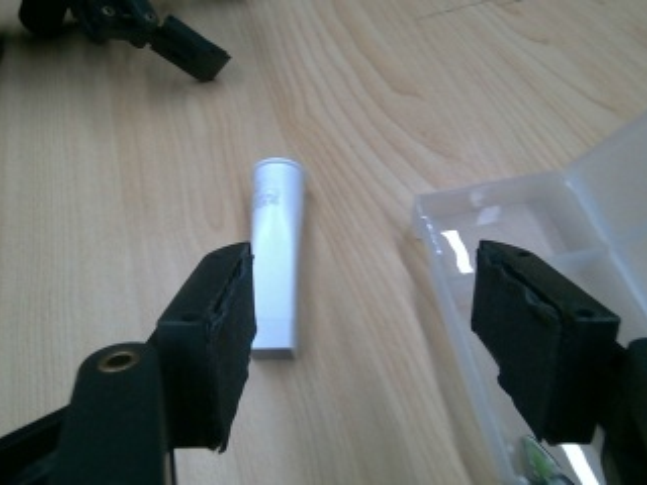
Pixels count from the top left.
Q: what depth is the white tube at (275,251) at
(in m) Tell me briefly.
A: In camera coordinates, the white tube at (275,251) has a depth of 0.185 meters.
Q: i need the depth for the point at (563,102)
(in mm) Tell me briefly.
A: Measured from the camera, the point at (563,102) is 251 millimeters away.
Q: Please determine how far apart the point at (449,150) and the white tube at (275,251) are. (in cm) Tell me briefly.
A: The 3D distance between the point at (449,150) and the white tube at (275,251) comes to 11.5 centimeters.
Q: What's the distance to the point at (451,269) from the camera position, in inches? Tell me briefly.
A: Measured from the camera, the point at (451,269) is 7.9 inches away.
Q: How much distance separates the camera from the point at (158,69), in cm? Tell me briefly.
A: The point at (158,69) has a depth from the camera of 28.0 centimeters.
